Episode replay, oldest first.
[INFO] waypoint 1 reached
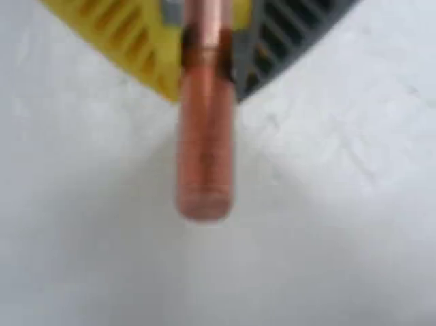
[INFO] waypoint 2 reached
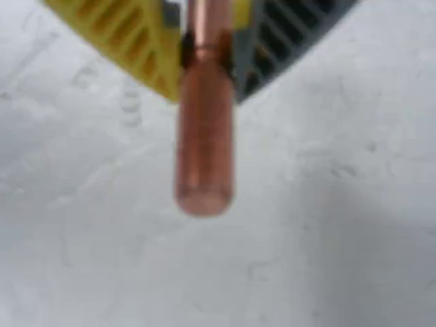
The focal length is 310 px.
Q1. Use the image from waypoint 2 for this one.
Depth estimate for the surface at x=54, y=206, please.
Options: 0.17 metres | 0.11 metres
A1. 0.17 metres

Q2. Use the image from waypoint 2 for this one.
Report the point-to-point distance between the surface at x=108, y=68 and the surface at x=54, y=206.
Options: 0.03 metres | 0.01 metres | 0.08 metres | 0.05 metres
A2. 0.08 metres

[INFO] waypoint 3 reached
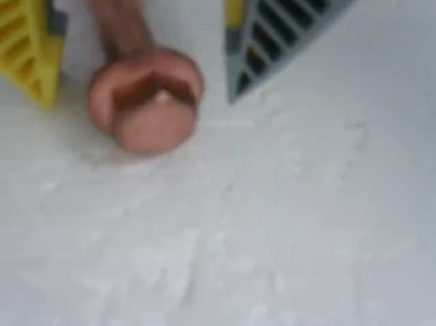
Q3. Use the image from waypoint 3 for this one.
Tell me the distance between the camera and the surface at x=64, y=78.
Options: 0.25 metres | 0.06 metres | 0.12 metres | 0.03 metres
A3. 0.12 metres

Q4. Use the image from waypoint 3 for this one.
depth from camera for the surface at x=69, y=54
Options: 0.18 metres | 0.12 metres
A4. 0.12 metres

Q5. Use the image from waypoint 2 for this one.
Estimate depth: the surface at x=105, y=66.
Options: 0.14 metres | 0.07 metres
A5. 0.14 metres

